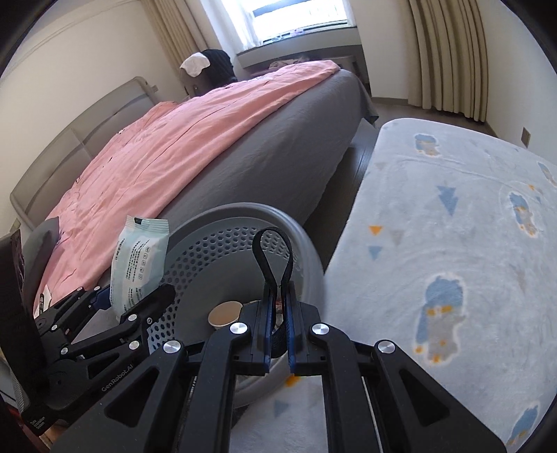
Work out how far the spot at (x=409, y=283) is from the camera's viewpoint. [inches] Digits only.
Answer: 6.8
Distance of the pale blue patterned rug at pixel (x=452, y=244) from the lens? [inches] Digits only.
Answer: 6.9
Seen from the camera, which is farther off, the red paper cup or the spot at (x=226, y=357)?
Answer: No red paper cup in this image
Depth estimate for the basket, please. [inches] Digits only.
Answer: 8.4
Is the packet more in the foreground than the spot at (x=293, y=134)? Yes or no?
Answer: Yes
